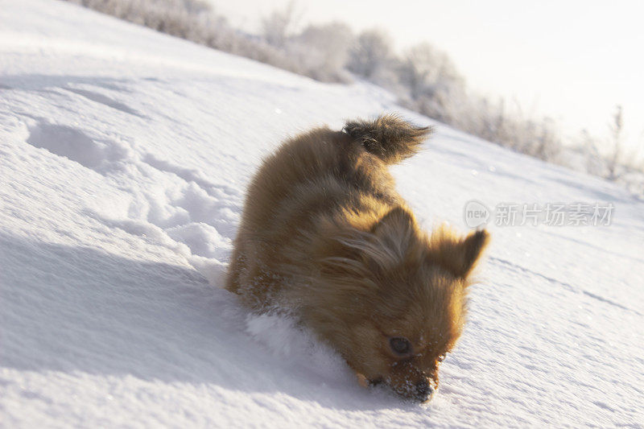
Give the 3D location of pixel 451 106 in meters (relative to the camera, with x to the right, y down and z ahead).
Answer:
(3.93, -3.28, 15.27)

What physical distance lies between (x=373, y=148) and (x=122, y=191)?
1290 millimetres

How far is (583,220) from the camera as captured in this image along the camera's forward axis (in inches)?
262

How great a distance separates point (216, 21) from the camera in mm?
27125

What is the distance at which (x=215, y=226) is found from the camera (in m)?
2.79

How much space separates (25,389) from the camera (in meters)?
0.98

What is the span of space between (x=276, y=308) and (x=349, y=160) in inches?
30.1

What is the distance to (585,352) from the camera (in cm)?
248

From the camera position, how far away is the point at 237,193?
3184 millimetres

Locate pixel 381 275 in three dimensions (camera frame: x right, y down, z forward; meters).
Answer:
(0.21, 0.21, 1.76)

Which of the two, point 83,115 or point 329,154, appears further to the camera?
point 83,115

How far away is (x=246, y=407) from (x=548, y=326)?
1992 mm

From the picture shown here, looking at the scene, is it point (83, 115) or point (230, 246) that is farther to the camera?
point (83, 115)

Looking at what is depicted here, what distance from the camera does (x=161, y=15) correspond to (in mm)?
16266

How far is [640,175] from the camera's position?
1036cm

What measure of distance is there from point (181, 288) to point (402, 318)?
2.70 feet

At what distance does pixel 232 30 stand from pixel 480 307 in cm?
2419

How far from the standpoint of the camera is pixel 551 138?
1305cm

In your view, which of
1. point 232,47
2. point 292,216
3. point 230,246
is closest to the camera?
point 292,216

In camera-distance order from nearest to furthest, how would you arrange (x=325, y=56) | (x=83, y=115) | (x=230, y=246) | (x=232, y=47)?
(x=230, y=246)
(x=83, y=115)
(x=232, y=47)
(x=325, y=56)

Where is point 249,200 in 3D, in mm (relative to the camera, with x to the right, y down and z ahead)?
(-331, -63, 2307)

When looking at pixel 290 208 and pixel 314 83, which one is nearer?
pixel 290 208

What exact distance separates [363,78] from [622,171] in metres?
27.7
